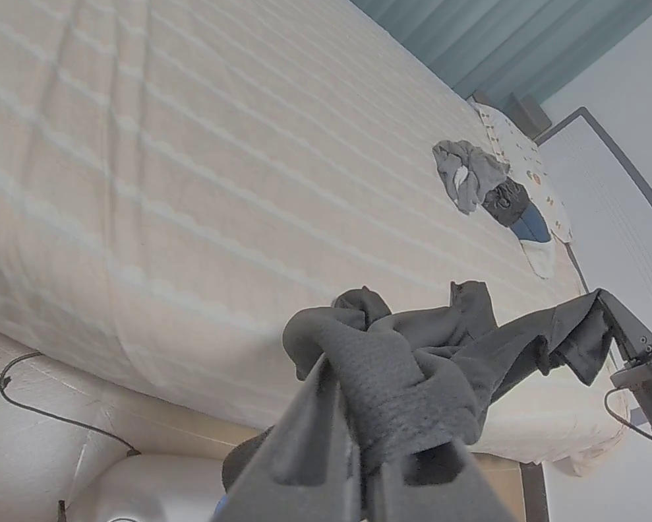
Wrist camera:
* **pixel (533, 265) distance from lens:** 0.926 m
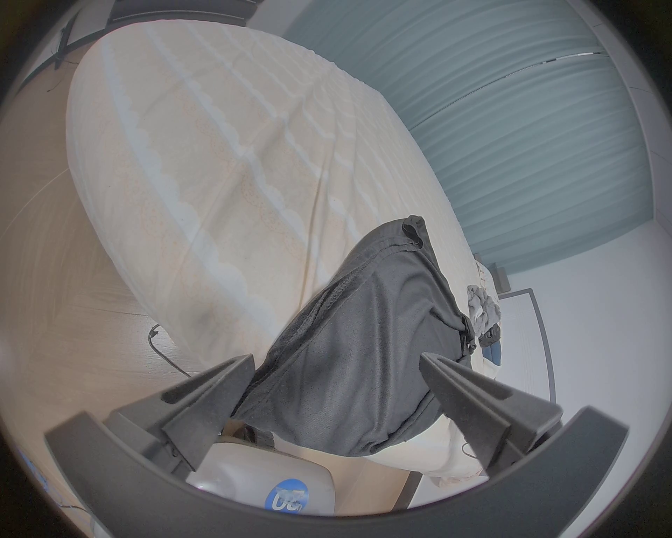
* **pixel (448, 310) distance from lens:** 0.378 m
